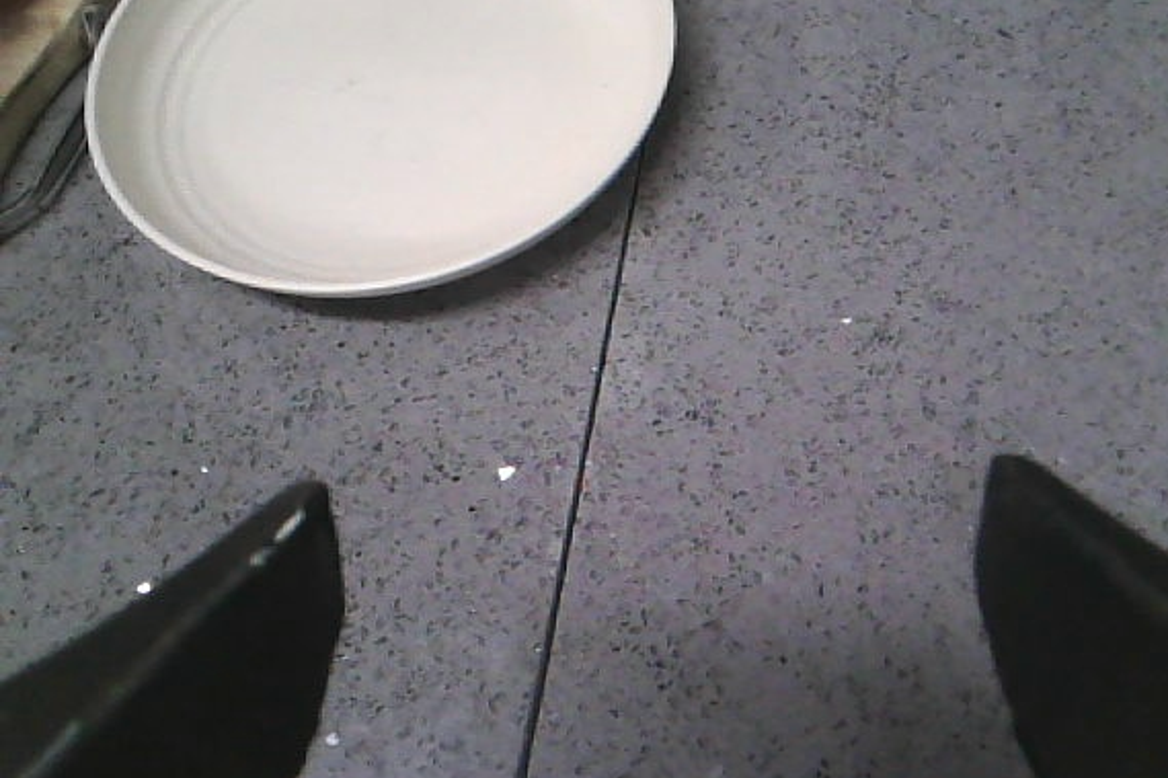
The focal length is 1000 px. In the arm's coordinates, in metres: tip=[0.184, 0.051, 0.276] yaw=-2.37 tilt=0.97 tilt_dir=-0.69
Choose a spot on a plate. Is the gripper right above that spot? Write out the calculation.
Plate: pixel (378, 66)
Going straight down, the gripper lands at: (772, 755)
Gap right in the image ≈ -0.121 m
Gap up in the image ≈ 0.229 m
Image right, in the arm's axes = (cos(yaw), sin(yaw)) = (cos(-2.37), sin(-2.37)) = (-0.717, -0.697)
Image up, in the arm's axes = (-sin(yaw), cos(yaw)) = (0.697, -0.717)
Move = gap right · image right + gap up · image up = -0.121 · (-0.717, -0.697) + 0.229 · (0.697, -0.717) = (0.246, -0.080) m
Goal = tip + move = (0.184, 0.051) + (0.246, -0.080) = (0.430, -0.029) m
Distance to move = √(0.246² + (-0.080)²) = 0.259 m
Lined up (within 0.02 m)? 0.259 ≥ 0.02, so no
